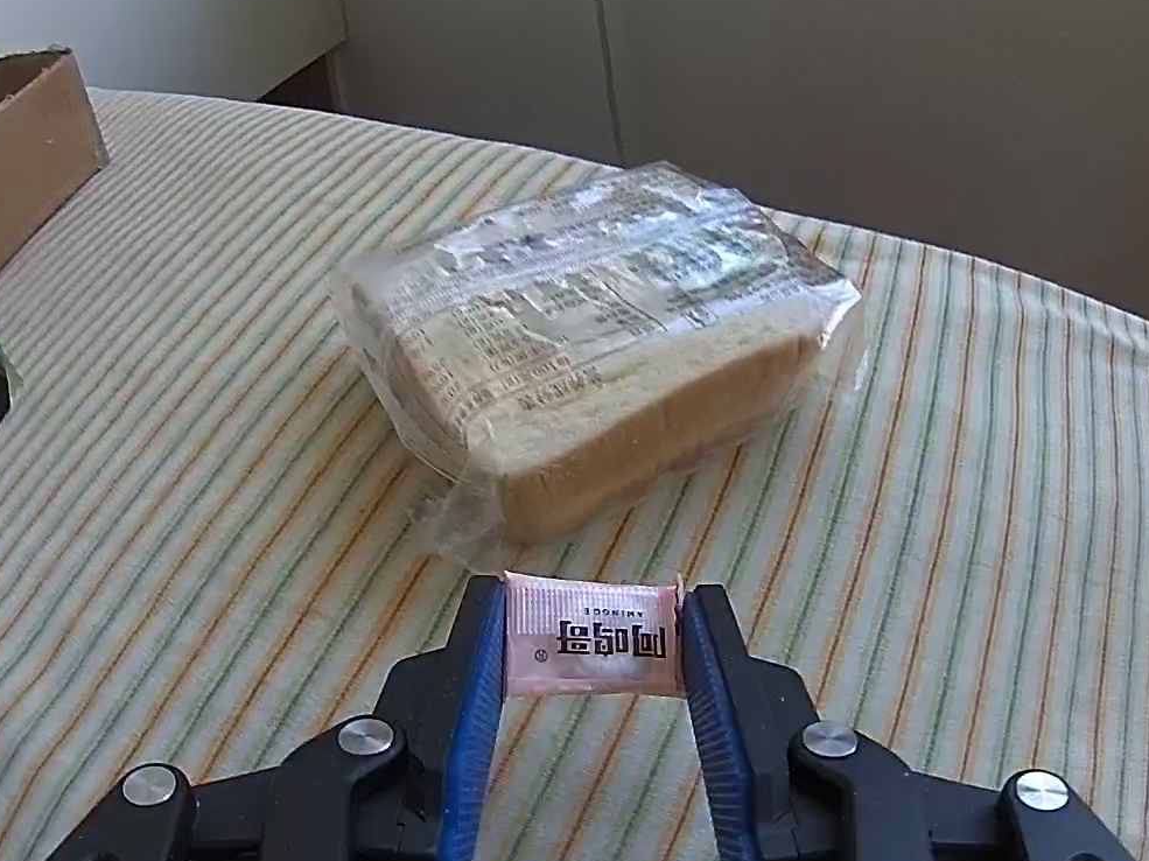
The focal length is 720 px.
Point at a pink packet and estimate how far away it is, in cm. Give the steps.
Position in the image: (590, 648)
Edges: (593, 582), (593, 693)
Size in the image = 693 - 582 = 111 px
True size ≈ 2.0 cm
Distance = focal length * true size / size in the image = 720 * 2.0 / 111 = 13.0 cm
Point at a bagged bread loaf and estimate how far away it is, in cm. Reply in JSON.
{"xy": [596, 373], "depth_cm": 14.6}
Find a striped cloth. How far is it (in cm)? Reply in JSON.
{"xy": [1051, 618], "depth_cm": 14.9}
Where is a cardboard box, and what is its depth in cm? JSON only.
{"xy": [1, 175], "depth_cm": 21.4}
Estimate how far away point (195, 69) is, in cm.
49.6
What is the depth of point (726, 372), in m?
0.155
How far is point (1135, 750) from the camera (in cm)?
12.3
